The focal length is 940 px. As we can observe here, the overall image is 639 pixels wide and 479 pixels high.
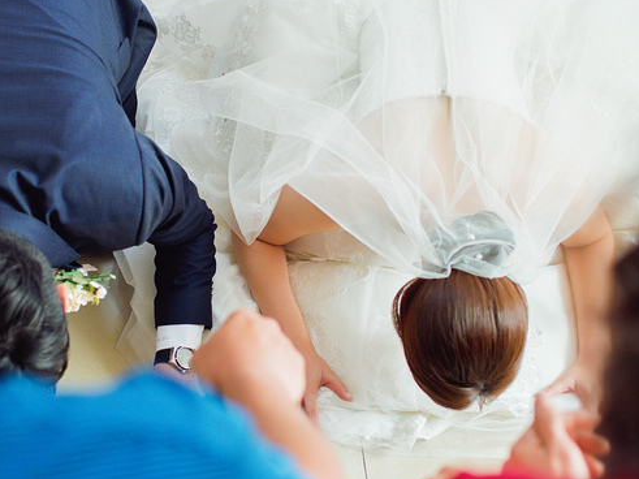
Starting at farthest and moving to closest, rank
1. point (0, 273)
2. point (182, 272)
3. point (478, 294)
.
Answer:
1. point (182, 272)
2. point (478, 294)
3. point (0, 273)

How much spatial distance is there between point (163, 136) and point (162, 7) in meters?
0.48

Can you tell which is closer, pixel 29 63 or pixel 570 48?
pixel 29 63

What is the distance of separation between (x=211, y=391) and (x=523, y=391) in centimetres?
105

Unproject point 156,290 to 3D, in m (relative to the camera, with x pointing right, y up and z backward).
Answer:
(-0.30, -0.10, -1.72)

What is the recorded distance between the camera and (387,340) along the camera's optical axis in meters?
1.68

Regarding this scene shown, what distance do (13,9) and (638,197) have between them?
1207mm

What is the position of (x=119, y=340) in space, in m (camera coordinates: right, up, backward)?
(-0.38, -0.19, -1.77)

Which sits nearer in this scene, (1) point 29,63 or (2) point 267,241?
(1) point 29,63

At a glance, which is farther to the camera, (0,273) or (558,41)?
(558,41)

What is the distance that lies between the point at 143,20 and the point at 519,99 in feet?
2.57

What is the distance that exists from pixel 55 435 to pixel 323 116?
1185 mm

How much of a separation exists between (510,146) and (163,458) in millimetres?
1181

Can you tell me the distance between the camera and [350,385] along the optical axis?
1.70 metres

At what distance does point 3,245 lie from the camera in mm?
1069

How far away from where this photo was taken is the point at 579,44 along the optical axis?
1839 millimetres

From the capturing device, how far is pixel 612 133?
1.76 m

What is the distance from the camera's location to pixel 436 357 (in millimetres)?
1345

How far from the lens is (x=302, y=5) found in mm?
1813

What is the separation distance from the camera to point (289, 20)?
182cm

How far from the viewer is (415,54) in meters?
1.67

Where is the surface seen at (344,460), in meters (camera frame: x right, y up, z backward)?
(0.04, -0.38, -1.63)

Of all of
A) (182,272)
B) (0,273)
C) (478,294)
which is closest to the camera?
(0,273)
